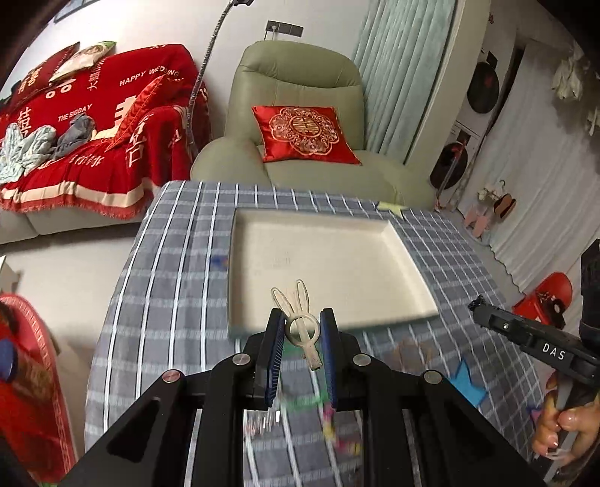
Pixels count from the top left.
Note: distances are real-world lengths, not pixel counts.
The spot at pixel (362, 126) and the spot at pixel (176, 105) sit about 103.9 cm from each other.
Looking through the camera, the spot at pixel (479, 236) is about 183.5 cm away.
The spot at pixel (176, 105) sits 75.7 cm from the camera.
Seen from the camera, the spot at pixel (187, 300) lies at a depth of 26.0 cm.
